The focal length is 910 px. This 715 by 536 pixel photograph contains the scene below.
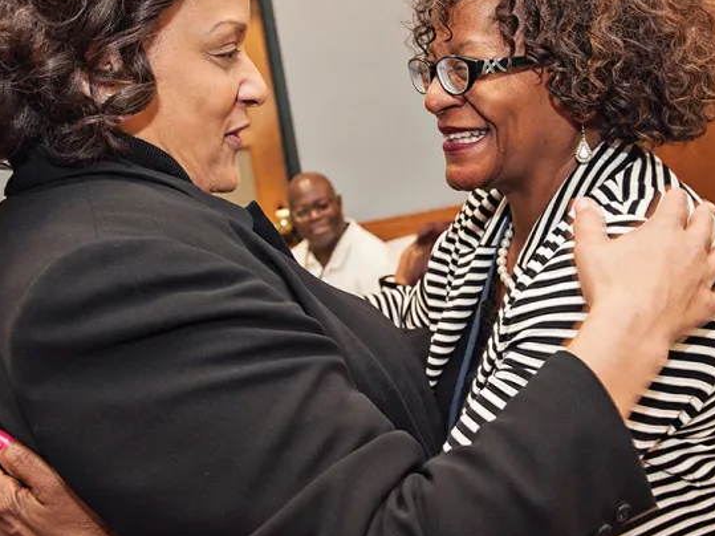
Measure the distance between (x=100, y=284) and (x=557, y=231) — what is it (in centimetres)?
61

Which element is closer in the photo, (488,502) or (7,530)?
(488,502)

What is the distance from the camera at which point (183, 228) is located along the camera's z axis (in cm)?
87

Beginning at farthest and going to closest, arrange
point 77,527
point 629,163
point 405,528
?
point 629,163 > point 77,527 > point 405,528

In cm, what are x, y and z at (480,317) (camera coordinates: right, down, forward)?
(19, 8, 140)

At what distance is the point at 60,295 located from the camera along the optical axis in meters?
0.76

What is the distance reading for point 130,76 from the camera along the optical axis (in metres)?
0.93

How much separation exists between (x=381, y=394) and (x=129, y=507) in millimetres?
314

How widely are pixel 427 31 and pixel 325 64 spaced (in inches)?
196

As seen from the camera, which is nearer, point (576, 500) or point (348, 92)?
point (576, 500)

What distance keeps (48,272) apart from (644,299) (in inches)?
22.5

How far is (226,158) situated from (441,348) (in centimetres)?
50

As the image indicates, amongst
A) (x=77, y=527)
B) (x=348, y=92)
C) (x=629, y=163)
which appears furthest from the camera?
(x=348, y=92)

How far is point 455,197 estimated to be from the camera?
21.1ft

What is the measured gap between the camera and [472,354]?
1363 mm

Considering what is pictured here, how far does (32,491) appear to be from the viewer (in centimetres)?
93

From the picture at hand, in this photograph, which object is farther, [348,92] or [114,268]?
[348,92]

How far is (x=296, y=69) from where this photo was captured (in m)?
6.17

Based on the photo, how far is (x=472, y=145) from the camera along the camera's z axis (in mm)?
1291

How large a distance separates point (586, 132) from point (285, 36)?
5139 mm

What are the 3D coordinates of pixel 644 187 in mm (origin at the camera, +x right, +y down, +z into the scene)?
(353, -99, 1124)

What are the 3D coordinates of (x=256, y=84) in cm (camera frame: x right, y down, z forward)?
(-12, -22, 107)

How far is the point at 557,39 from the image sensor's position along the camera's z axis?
3.89ft
